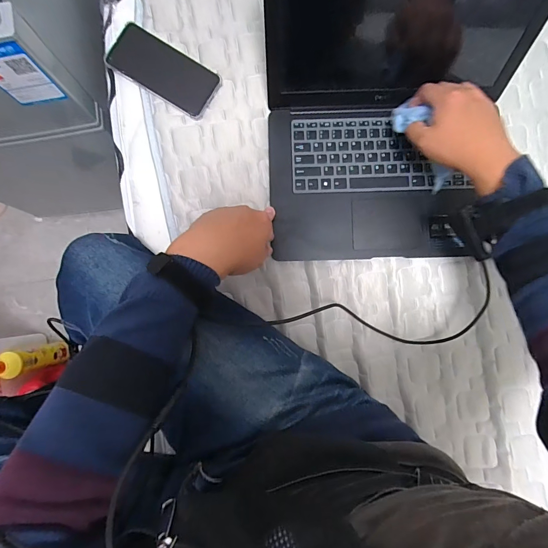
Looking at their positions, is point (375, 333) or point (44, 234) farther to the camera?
point (44, 234)

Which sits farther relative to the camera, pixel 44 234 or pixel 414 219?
pixel 44 234

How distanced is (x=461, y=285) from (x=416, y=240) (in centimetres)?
10.0

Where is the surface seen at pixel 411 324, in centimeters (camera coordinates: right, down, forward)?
(21.1, 7.8, 53.7)

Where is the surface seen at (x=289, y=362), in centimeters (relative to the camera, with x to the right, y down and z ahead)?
(1.9, 10.8, 42.5)

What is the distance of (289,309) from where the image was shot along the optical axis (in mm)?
542

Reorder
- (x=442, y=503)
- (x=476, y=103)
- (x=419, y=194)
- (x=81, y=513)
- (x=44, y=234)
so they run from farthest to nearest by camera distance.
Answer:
(x=44, y=234)
(x=419, y=194)
(x=476, y=103)
(x=81, y=513)
(x=442, y=503)

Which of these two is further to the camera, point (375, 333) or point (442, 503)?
point (375, 333)

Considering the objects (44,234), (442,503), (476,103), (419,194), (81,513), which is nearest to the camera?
(442,503)

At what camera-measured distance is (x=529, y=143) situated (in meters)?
0.541

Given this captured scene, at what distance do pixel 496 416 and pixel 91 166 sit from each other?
112.1cm

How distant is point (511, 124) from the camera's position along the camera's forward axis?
0.545 meters

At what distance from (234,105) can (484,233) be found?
0.401 meters

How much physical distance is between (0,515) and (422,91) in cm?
60.8

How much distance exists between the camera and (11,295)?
101.2 centimetres

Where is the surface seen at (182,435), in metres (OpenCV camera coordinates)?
(-0.110, 0.195, 0.421)

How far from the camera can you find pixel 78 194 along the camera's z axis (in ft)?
3.411

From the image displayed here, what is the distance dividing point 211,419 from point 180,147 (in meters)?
0.392

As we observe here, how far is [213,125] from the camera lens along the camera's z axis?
54.0 cm

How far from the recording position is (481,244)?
0.427 metres

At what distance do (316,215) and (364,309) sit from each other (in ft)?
0.539

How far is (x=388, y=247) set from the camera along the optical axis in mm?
522

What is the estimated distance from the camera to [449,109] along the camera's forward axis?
0.416m
